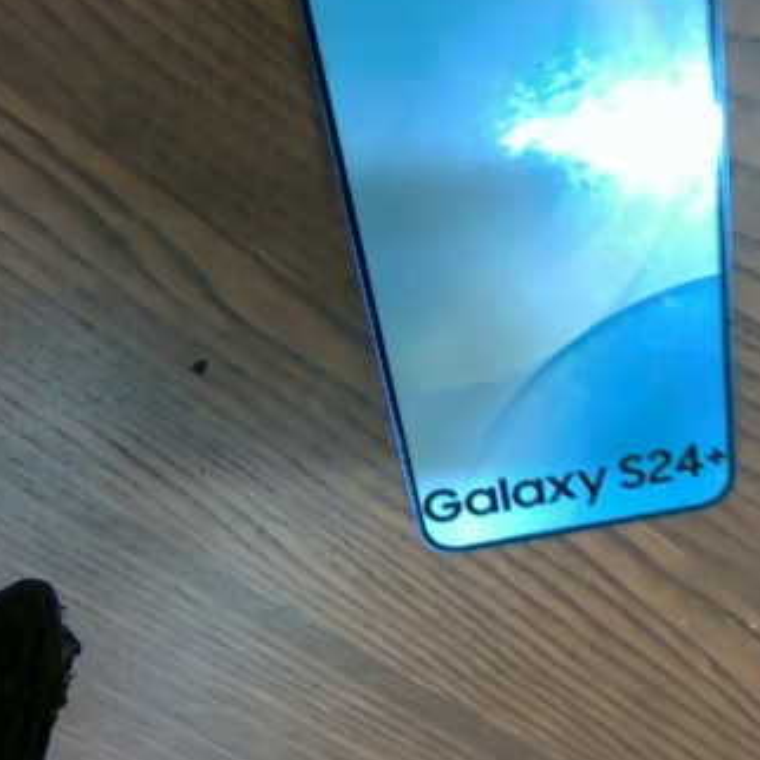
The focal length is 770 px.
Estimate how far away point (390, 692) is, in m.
0.208
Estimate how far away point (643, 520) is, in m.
0.182
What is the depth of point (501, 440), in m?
0.171
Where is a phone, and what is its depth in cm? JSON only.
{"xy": [520, 43], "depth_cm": 14.1}
